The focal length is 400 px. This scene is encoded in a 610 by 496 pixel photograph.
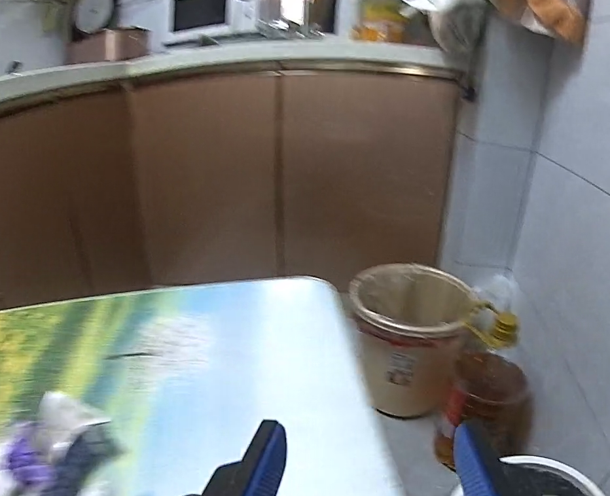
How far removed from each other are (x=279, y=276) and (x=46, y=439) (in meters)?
0.984

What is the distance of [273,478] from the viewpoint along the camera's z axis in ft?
0.308

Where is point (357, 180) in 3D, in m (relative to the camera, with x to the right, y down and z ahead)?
(0.135, -0.182, 1.058)

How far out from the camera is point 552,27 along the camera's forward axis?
558 millimetres

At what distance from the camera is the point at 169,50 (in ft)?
4.845

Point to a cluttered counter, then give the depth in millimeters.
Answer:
[148, 72], 999 millimeters

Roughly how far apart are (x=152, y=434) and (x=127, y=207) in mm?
955

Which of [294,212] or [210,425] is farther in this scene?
[294,212]

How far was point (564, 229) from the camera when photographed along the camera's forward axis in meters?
0.627

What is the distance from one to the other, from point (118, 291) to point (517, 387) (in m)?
1.048

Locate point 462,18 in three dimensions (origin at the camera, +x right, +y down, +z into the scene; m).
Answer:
(0.302, -0.507, 0.712)

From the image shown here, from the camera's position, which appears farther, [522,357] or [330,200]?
[330,200]

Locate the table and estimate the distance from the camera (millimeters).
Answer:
[273,379], 349 millimeters

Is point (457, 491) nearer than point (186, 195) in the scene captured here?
Yes

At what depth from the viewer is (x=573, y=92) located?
592 mm

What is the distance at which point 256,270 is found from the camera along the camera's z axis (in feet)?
3.965

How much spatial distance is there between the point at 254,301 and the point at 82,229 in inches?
27.00

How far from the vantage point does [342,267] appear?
116.7 centimetres

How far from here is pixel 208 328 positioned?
0.423m
